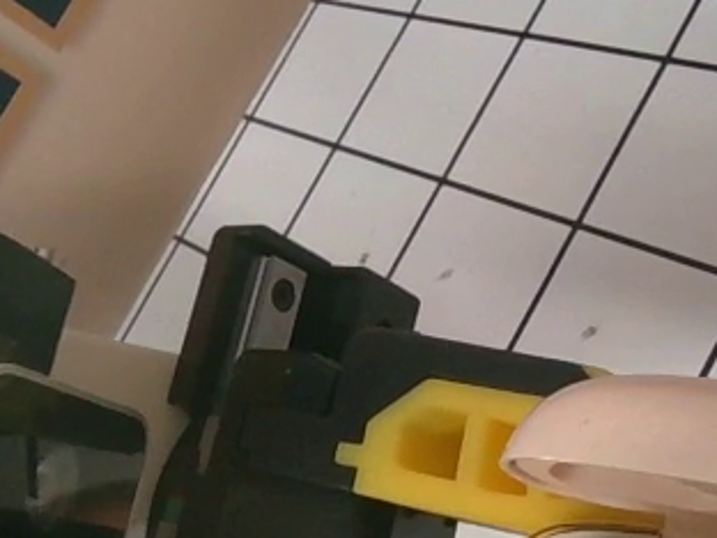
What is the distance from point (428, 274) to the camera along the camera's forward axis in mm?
509

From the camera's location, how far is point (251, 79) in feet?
2.29

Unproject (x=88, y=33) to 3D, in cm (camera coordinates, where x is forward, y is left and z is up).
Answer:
(67.8, 18.6, 16.3)

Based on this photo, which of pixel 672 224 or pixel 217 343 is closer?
pixel 217 343

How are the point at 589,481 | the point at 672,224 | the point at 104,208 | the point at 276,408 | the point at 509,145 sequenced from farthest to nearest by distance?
the point at 104,208 → the point at 509,145 → the point at 672,224 → the point at 276,408 → the point at 589,481

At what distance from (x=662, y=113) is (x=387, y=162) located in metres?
0.18

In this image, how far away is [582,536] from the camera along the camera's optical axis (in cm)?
11.2

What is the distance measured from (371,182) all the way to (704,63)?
210mm

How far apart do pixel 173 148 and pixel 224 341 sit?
594mm

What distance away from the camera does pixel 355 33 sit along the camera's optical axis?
0.64m

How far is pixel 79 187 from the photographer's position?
700 mm

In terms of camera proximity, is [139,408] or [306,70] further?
[306,70]

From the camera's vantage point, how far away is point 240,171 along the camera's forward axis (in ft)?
2.16

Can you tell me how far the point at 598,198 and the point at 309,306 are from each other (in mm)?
318

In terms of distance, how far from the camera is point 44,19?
659 mm

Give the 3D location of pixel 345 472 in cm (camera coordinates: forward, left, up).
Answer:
(13.5, 0.2, -3.1)

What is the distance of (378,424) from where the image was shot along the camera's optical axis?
136 millimetres

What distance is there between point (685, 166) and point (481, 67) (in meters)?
0.16

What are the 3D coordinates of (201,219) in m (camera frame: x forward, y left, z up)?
(0.665, 0.109, 0.034)

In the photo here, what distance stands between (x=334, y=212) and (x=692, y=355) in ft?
0.85

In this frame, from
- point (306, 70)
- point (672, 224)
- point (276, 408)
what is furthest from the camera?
point (306, 70)

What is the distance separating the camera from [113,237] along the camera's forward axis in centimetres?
72.3

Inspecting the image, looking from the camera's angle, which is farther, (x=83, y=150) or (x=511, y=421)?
(x=83, y=150)
